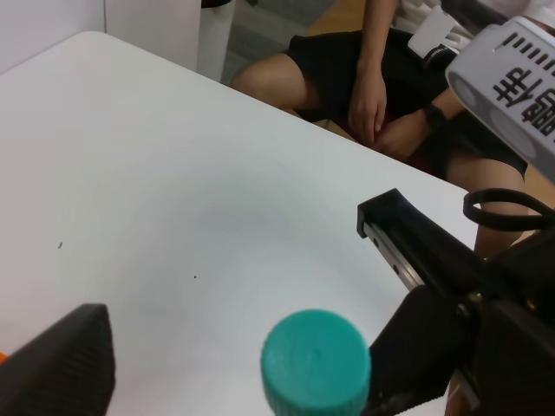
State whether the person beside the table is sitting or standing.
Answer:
Sitting
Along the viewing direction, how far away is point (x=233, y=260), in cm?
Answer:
about 48.3 cm
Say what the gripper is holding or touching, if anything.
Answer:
The gripper appears to be touching or holding an object with a round teal top.
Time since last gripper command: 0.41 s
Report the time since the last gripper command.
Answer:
0.41 s
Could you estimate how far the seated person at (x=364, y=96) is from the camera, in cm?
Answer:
about 111.1 cm
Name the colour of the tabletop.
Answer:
White
